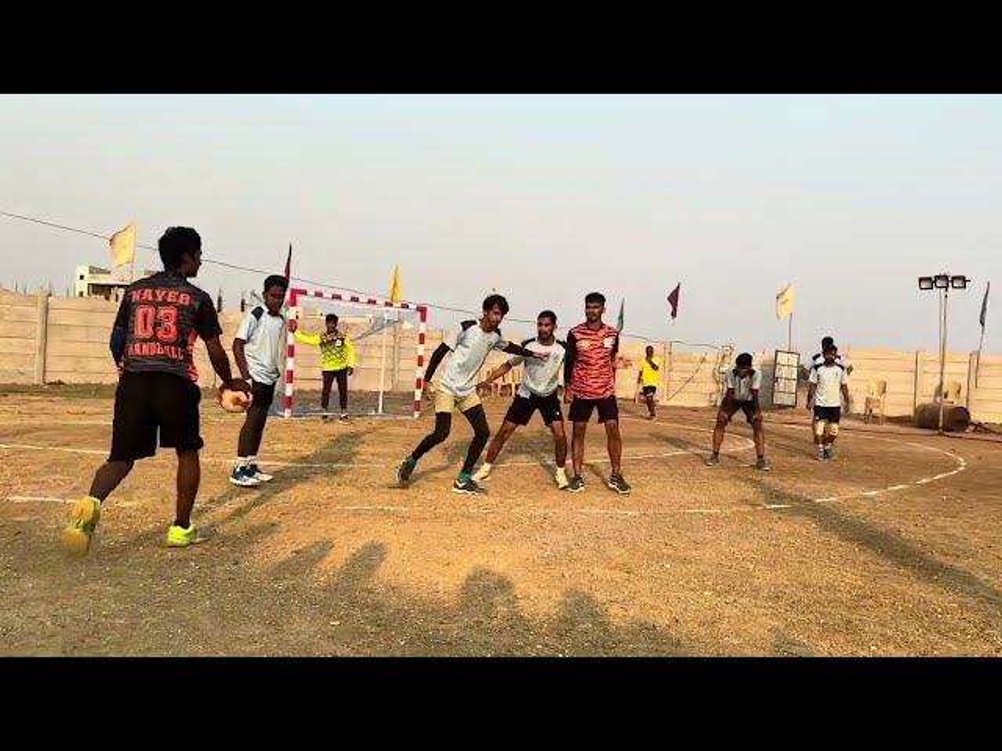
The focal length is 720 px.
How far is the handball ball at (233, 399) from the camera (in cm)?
484.0
